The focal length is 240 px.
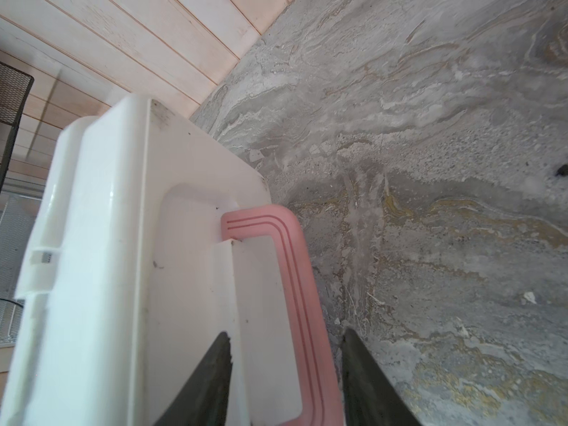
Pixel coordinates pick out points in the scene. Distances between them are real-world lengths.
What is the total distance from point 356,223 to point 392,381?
12.9 cm

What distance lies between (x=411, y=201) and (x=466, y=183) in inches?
1.64

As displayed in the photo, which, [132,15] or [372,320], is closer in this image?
[372,320]

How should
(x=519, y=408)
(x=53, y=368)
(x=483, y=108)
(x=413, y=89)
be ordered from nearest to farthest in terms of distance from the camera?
(x=53, y=368) < (x=519, y=408) < (x=483, y=108) < (x=413, y=89)

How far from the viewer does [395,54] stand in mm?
253

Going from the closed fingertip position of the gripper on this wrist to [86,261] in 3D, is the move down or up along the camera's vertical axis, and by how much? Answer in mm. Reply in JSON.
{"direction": "up", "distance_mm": 29}

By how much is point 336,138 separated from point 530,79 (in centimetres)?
16.0

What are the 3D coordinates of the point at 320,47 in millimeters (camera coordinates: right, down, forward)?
(50, -217, 328)

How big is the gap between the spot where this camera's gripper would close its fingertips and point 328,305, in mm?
165

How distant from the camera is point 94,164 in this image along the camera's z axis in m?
0.121

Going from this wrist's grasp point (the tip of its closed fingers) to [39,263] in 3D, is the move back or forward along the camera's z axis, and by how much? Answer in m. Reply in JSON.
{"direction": "forward", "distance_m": 0.019}

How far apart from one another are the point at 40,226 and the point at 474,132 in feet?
0.986

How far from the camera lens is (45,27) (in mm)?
402

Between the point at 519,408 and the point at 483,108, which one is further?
the point at 483,108

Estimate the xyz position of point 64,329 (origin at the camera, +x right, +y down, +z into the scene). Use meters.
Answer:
(-0.091, 0.045, 0.098)

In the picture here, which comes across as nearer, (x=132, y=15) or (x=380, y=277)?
(x=380, y=277)

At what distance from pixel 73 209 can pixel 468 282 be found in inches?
10.16

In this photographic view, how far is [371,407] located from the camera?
0.212ft

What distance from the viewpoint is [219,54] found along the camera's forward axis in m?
0.482

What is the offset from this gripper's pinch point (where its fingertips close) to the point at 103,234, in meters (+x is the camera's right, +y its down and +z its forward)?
(-0.075, -0.040, 0.007)

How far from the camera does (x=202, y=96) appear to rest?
537 millimetres

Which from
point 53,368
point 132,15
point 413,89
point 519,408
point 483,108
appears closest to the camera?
point 53,368

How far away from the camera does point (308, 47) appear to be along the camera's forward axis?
0.343m

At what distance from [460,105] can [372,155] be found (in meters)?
0.080

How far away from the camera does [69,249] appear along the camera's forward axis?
112 mm

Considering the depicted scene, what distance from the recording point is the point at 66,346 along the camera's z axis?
0.312 ft

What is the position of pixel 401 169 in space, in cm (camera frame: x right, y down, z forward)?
(11.1, -3.9, 22.7)
